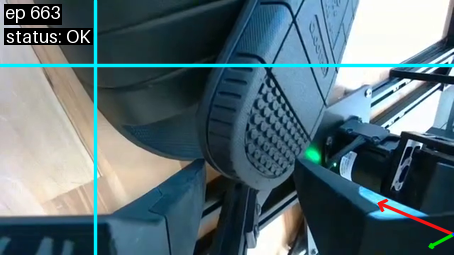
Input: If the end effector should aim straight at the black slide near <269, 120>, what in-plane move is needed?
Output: Correction is 0.6 centimetres right and 2.4 centimetres up.
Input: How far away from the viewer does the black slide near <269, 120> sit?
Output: Looks like 9.9 centimetres.
